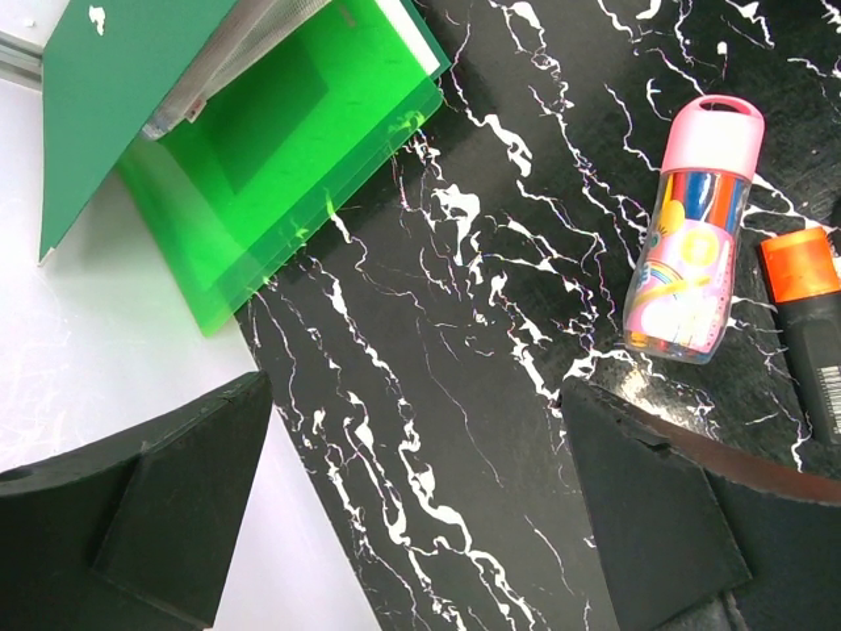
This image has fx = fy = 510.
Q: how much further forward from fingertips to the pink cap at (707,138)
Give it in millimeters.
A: 147
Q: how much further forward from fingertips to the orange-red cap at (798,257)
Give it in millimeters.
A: 103
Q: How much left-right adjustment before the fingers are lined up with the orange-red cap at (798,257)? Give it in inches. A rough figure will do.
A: 7 to the right
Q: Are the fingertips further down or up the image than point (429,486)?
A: up
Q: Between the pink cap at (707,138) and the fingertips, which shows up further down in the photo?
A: the fingertips
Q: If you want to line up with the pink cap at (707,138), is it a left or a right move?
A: right
